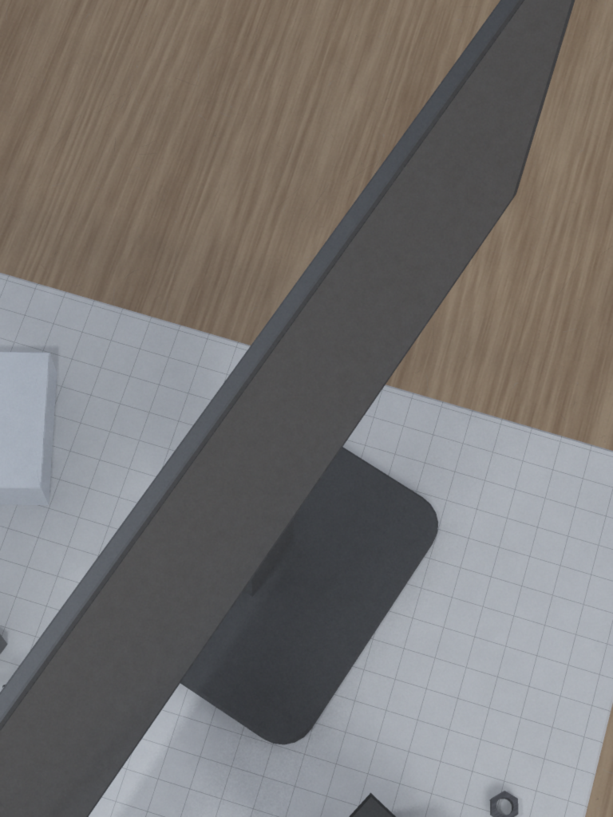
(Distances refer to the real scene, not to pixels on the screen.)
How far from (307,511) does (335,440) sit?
17.1 cm

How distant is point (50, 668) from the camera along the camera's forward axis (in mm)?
758

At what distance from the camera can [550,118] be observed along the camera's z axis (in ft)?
7.001

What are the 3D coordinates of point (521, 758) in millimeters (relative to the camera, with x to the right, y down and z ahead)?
(158, 257, 1240)

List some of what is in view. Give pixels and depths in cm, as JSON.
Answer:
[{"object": "nut", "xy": [508, 797], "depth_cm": 122.0}]

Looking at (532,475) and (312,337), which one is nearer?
(312,337)

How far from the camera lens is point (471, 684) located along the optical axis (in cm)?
125.7

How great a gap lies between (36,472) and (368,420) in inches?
10.30

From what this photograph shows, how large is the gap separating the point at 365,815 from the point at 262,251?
3.597 ft

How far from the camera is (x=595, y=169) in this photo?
211.1 cm

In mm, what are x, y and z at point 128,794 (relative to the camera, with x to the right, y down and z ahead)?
(-130, 280, 1226)

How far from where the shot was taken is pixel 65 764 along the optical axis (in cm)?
91.9

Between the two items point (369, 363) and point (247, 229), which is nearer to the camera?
point (369, 363)

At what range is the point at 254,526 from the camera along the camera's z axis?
1.033 meters

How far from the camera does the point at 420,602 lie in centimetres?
127.7

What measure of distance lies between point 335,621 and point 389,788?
12.8 centimetres

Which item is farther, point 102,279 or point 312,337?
point 102,279

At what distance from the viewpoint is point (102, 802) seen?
1223 mm
